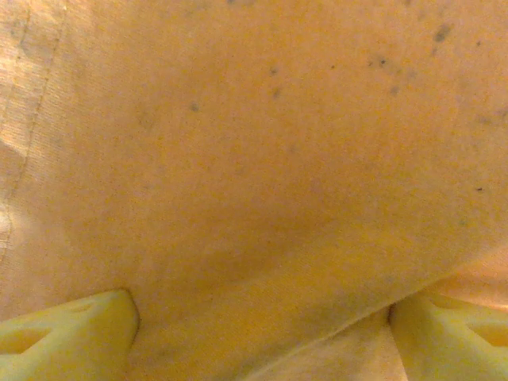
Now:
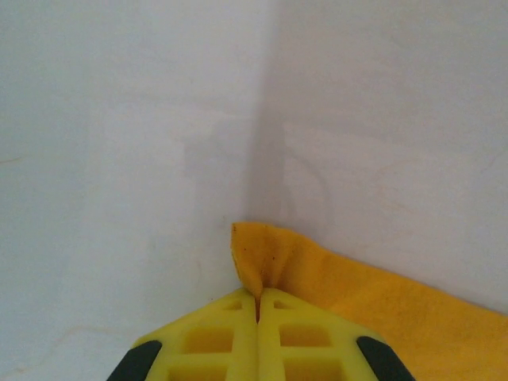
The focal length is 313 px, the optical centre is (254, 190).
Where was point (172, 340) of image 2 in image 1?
on the gripper
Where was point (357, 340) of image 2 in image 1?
on the gripper
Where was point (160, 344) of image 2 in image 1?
on the gripper
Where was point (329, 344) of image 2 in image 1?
on the gripper
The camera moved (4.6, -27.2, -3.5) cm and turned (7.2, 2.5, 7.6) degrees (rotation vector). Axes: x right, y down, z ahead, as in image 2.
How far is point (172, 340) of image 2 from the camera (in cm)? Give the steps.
Match in image 1: it moves with the camera, so can't triangulate
Depth ≈ 6.4 cm
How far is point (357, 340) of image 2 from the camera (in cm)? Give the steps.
Match in image 1: it moves with the camera, so can't triangulate
Depth ≈ 6.3 cm
